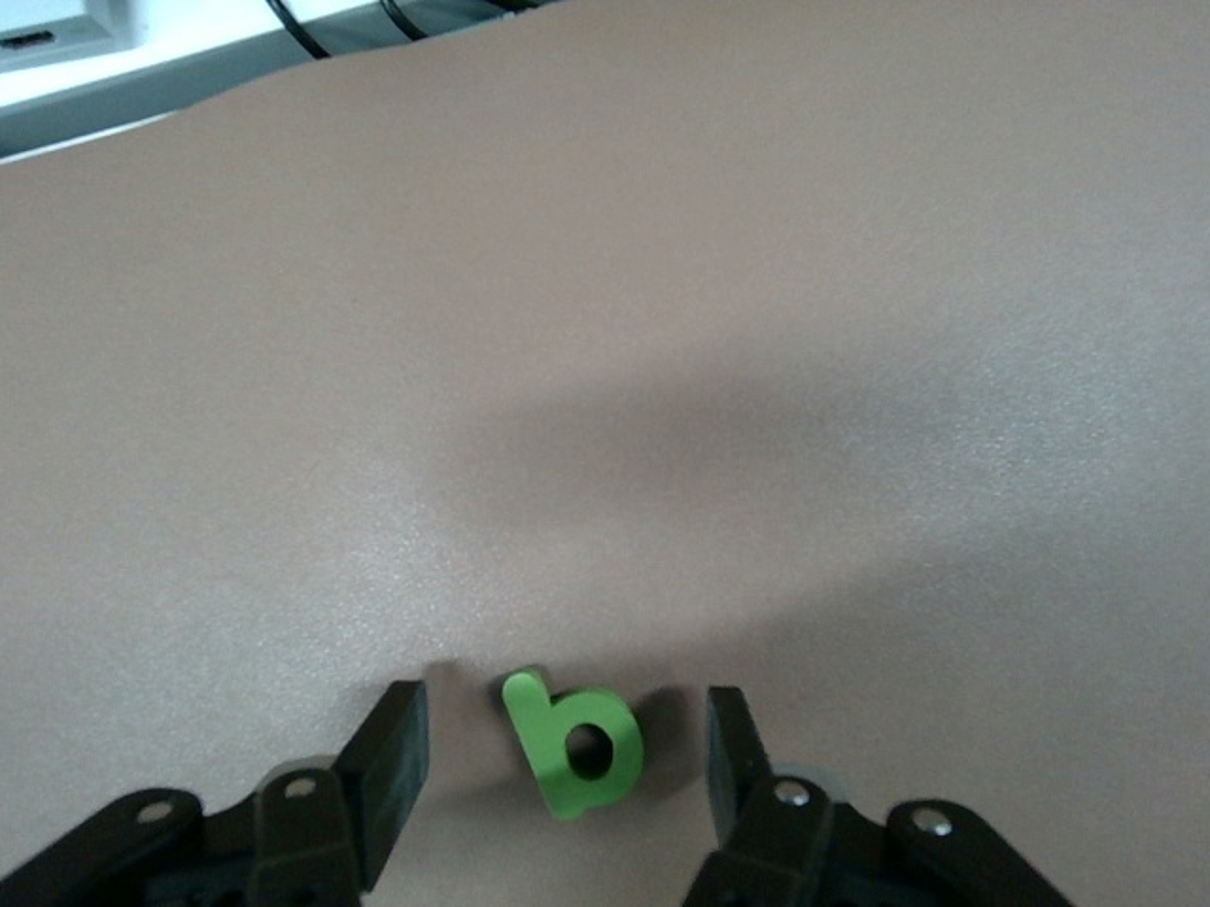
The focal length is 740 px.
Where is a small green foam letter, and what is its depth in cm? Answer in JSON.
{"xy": [543, 718], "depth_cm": 15.8}
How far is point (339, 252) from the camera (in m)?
0.178
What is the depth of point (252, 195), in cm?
17.9
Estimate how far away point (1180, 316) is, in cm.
17.6
